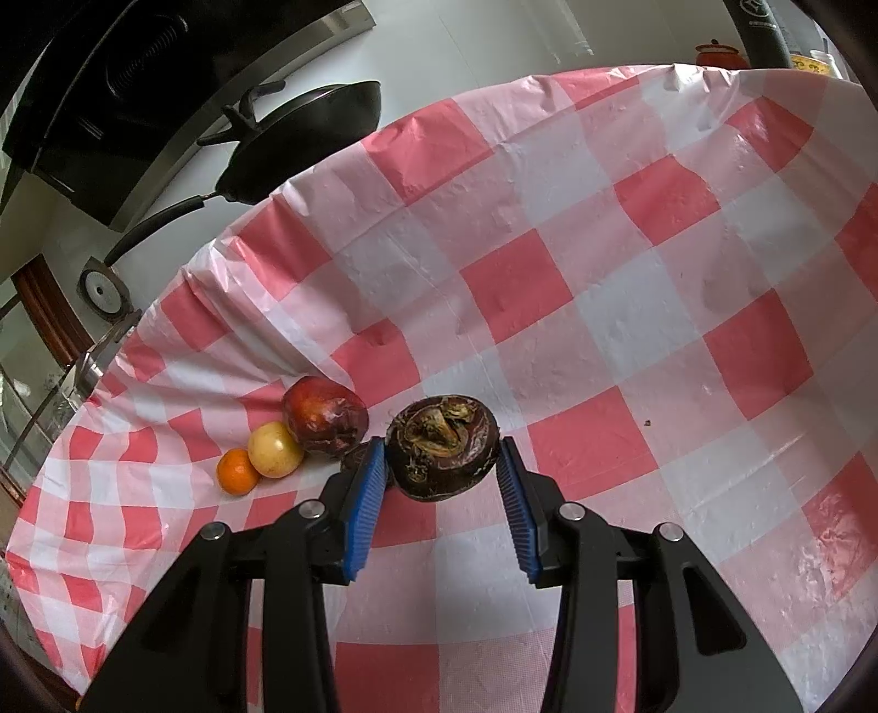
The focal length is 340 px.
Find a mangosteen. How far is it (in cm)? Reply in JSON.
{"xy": [442, 447], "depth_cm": 10.7}
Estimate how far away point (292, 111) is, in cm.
29.7
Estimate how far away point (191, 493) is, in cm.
27.1
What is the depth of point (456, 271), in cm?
20.5
